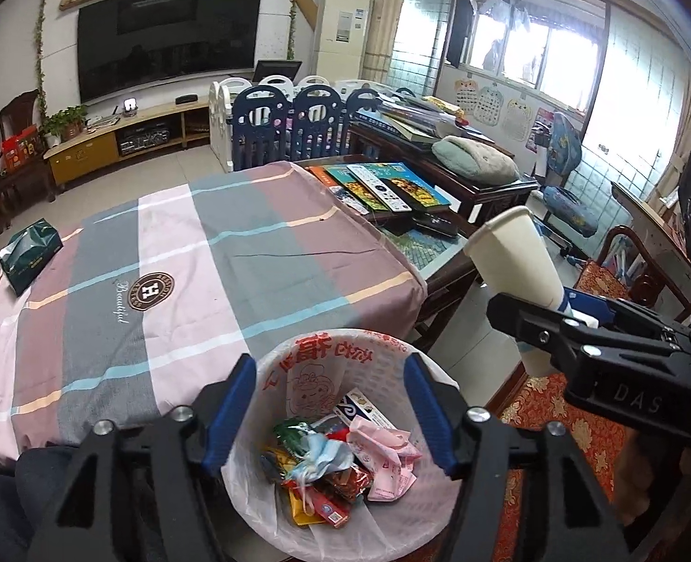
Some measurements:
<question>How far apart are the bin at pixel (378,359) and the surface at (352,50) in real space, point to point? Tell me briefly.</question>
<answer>That's roughly 114.8 in.</answer>
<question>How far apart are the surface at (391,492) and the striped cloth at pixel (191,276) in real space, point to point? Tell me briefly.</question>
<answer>That's roughly 17.0 in.</answer>
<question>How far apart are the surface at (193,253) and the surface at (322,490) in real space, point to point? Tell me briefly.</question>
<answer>That's roughly 16.3 in.</answer>
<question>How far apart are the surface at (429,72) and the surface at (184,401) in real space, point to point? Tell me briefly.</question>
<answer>That's roughly 122.3 in.</answer>
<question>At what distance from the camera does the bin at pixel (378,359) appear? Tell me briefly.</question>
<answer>About 14.9 in from the camera.</answer>
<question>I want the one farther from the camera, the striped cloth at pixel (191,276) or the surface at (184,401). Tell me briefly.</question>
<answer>The striped cloth at pixel (191,276) is deeper.</answer>
